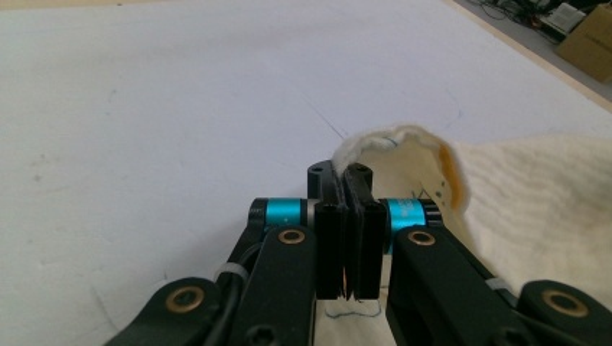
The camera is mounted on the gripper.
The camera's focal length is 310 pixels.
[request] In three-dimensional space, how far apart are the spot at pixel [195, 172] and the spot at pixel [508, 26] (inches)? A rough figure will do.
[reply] about 125 in
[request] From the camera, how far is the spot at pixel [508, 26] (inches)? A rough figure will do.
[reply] about 100 in
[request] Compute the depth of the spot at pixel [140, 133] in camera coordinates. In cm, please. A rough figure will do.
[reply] about 16 cm
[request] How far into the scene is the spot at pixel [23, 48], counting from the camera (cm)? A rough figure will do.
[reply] about 18 cm
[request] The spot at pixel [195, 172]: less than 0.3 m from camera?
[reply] yes
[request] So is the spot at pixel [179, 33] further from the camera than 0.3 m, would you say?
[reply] no
